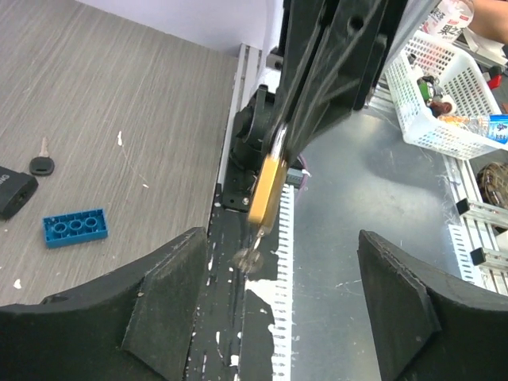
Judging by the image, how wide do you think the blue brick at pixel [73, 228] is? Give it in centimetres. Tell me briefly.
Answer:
Edge to edge, the blue brick at pixel [73, 228] spans 3.9cm.
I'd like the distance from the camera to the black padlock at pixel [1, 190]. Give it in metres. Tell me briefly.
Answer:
The black padlock at pixel [1, 190] sits 0.388m from the camera.
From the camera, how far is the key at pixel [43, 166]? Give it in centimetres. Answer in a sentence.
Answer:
The range from the camera to the key at pixel [43, 166] is 44.1cm.
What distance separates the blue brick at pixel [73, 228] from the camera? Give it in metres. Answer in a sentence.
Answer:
Along the camera's viewing axis, the blue brick at pixel [73, 228] is 0.413m out.
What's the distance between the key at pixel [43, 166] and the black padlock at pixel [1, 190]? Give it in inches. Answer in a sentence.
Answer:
The 3D distance between the key at pixel [43, 166] and the black padlock at pixel [1, 190] comes to 2.5in.
